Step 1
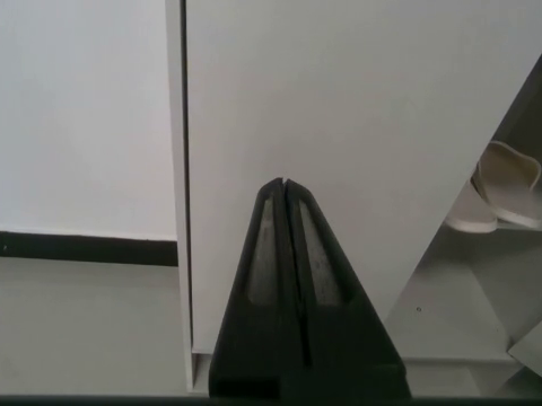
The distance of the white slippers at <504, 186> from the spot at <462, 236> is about two hundred twenty-eight millimetres.
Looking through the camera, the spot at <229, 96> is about two hundred forty millimetres away.
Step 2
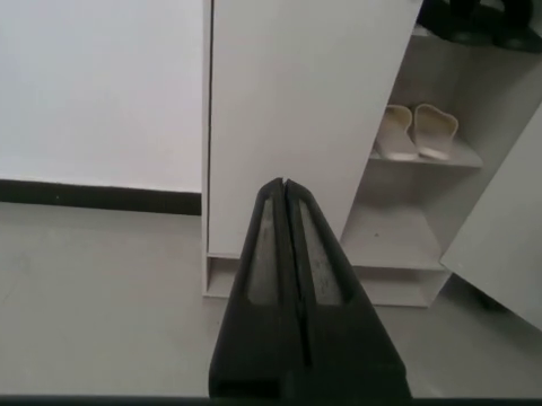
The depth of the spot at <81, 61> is six hundred ninety millimetres.
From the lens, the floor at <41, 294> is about seven hundred nineteen millimetres away.
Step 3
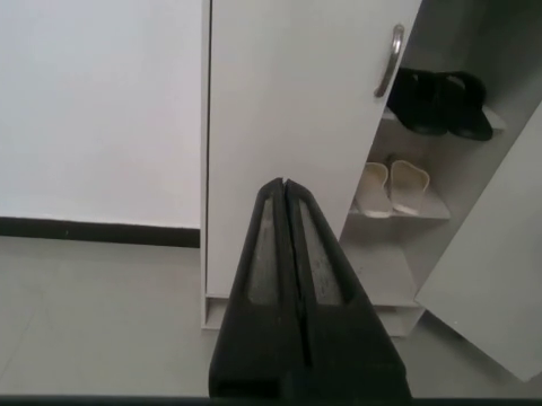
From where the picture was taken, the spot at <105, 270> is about nine hundred eighteen millimetres away.
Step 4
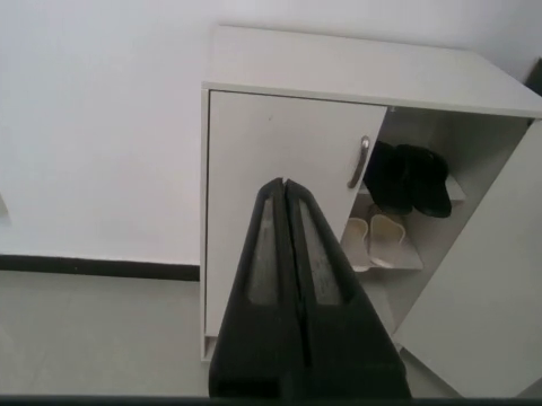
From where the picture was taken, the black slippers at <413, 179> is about six hundred ninety-six millimetres away.
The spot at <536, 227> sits five hundred ninety millimetres from the camera.
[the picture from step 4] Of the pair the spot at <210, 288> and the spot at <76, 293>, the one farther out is the spot at <76, 293>.
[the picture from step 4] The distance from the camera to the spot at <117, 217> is nine hundred thirty millimetres.
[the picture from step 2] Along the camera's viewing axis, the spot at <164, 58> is six hundred ninety-five millimetres out.
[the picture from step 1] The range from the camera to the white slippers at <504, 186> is four hundred eighty millimetres.
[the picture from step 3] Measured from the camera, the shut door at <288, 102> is four hundred eighty-one millimetres away.
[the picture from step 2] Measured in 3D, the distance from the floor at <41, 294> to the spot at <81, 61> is four hundred seventy millimetres.
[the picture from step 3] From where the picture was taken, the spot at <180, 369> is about seven hundred seventy-six millimetres away.
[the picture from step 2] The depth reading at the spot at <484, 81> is six hundred sixty-seven millimetres.
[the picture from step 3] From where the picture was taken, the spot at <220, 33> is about four hundred sixteen millimetres away.
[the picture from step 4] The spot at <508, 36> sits seven hundred fifteen millimetres from the camera.
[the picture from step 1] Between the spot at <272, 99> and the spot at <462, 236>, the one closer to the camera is the spot at <272, 99>.
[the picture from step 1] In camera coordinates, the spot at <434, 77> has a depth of two hundred forty-seven millimetres.
